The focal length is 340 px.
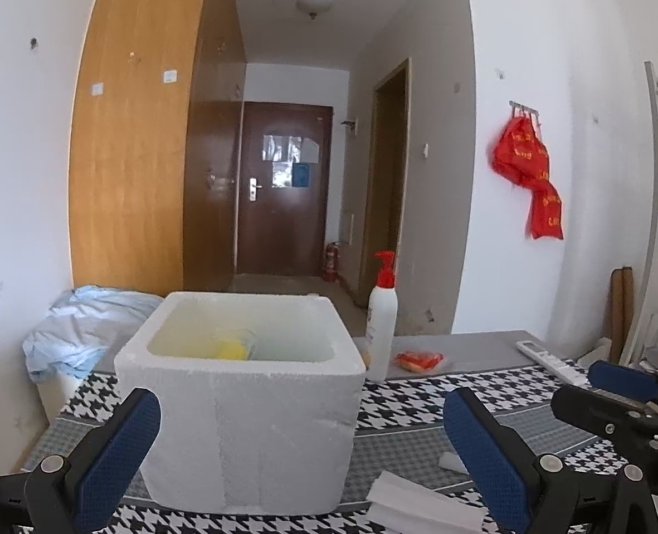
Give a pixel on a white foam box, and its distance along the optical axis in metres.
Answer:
[243,432], 0.219 metres

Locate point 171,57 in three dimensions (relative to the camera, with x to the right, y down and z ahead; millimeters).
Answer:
(-665, -944, 1188)

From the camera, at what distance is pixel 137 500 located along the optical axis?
0.762 feet

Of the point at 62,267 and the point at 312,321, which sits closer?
the point at 312,321

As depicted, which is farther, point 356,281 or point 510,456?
point 356,281

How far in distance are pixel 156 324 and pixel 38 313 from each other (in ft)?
4.184

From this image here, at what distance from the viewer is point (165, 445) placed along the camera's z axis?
0.212 metres

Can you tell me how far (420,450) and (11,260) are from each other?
136.4cm

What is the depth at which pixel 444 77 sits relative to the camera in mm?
1624

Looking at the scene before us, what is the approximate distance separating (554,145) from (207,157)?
6.382 feet

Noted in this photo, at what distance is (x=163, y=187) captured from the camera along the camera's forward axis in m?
1.323

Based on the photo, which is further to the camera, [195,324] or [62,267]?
[62,267]

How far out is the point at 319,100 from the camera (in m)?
3.716

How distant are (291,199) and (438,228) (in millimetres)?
2430

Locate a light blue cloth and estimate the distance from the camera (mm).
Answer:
[87, 326], 1052 mm

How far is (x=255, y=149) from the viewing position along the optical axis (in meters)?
3.711

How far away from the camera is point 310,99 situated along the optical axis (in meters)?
3.694

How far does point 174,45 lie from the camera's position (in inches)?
46.32

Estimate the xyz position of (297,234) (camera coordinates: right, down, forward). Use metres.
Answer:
(-0.369, -0.380, 4.008)
